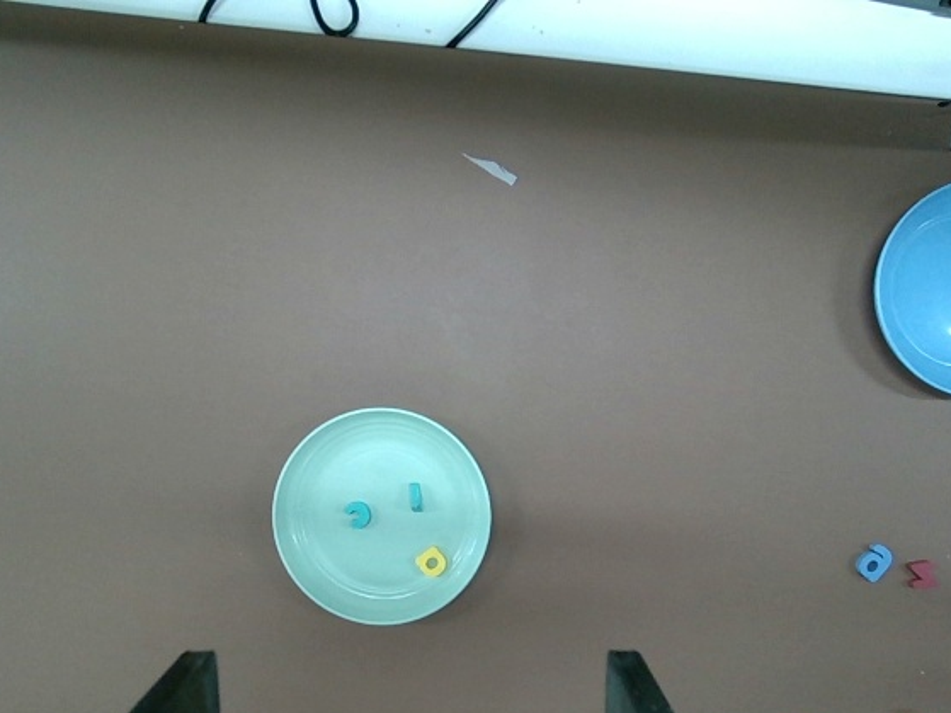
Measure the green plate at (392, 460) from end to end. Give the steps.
Real size ≈ 19.6 cm
Edges: (273, 516), (490, 516)
Apparent size = 490 - 273 = 217 px
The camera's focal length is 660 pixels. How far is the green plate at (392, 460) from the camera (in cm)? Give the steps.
Depth = focal length × real size / apparent size = 660 × 19.6 / 217 = 59.6 cm
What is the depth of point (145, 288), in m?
0.612
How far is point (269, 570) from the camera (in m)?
0.621
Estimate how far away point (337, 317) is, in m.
0.611
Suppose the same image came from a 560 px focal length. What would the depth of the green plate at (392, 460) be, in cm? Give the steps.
Depth = focal length × real size / apparent size = 560 × 19.6 / 217 = 50.6 cm
